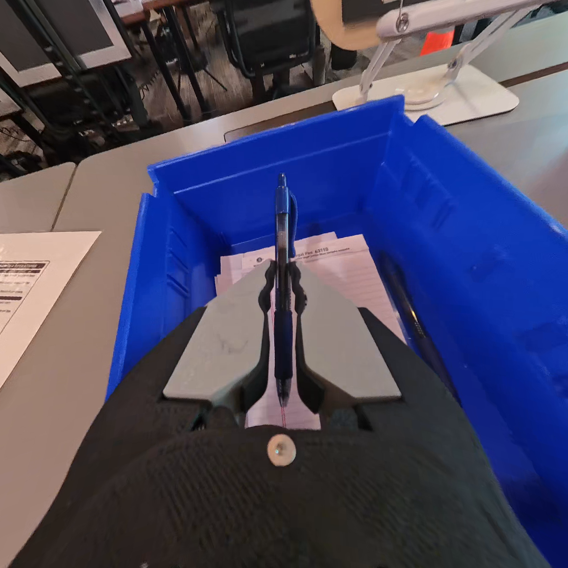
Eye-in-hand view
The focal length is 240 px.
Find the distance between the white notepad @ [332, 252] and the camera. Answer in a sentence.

From the lens, the white notepad @ [332, 252] is about 0.240 metres away.

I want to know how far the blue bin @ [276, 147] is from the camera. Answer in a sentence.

In camera coordinates, the blue bin @ [276, 147] has a depth of 0.201 metres.

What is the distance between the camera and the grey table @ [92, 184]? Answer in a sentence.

The camera sees the grey table @ [92, 184] at a depth of 0.391 metres.

